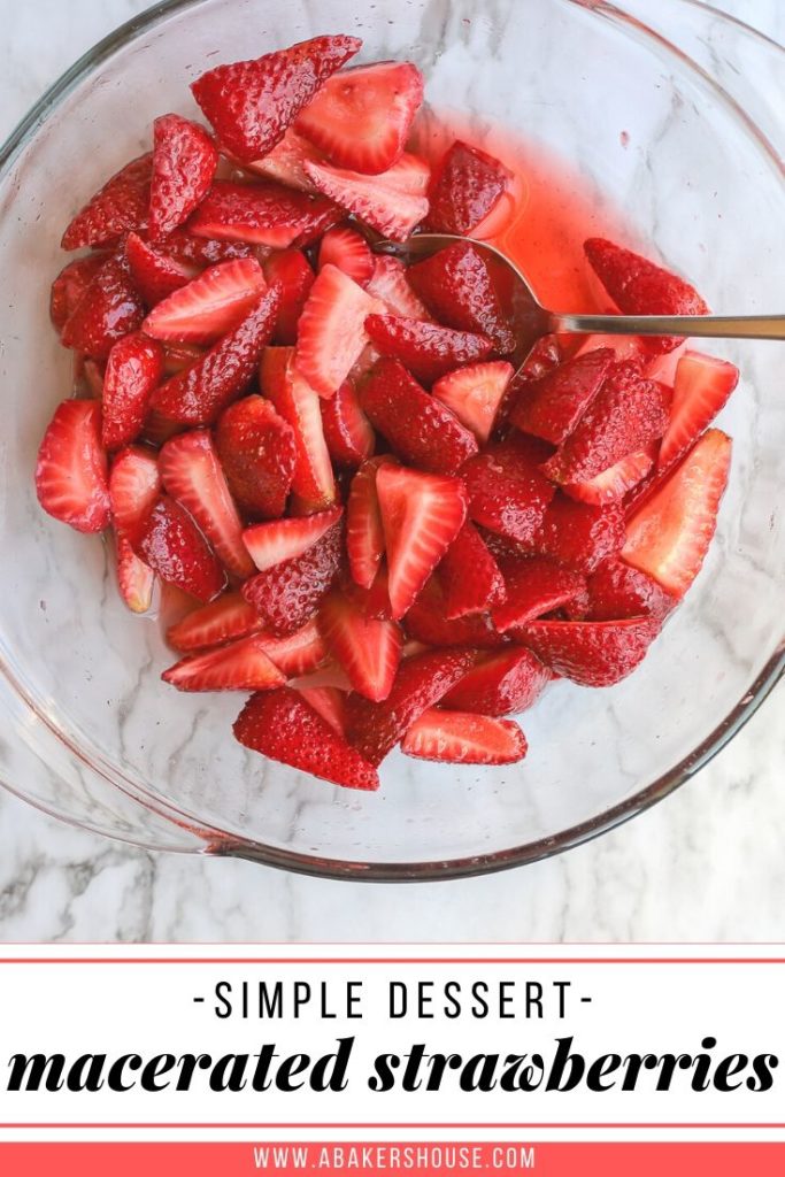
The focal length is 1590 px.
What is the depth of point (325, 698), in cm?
44.1
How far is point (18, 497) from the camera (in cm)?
43.6
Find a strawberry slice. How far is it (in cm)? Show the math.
Position in the image: (680, 517)
Opposite edges: (653, 577), (721, 431)
Span in the image = √((721 - 653)² + (577 - 431)²) = 161 px
Real span ≈ 4.4 cm
Distance from the camera = focal length × real span / span in the image = 1590 × 4.4 / 161 = 43.5 cm
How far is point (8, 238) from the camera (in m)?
0.423
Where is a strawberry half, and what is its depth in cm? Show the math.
Position in the image: (267, 92)
Opposite edges: (213, 128), (354, 37)
Span in the image = √((354 - 213)² + (128 - 37)²) = 168 px
Real span ≈ 4.3 cm
Distance from the camera = focal length × real span / span in the image = 1590 × 4.3 / 168 = 40.7 cm
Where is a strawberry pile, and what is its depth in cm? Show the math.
Position in the image: (364, 431)
Opposite edges: (147, 154), (583, 684)
Span in the image = √((583 - 147)² + (684 - 154)²) = 686 px
Real span ≈ 18.2 cm
Distance from the camera = focal length × real span / span in the image = 1590 × 18.2 / 686 = 42.2 cm
